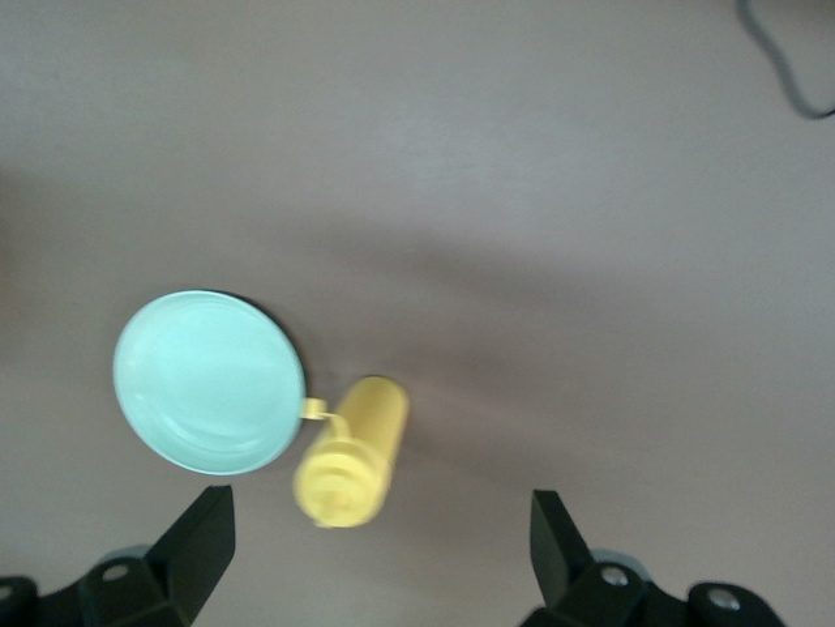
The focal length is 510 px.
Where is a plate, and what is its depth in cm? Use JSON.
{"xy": [206, 372], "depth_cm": 53.0}
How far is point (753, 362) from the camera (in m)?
0.484
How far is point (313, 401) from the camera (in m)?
0.496
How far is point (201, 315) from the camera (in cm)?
51.4
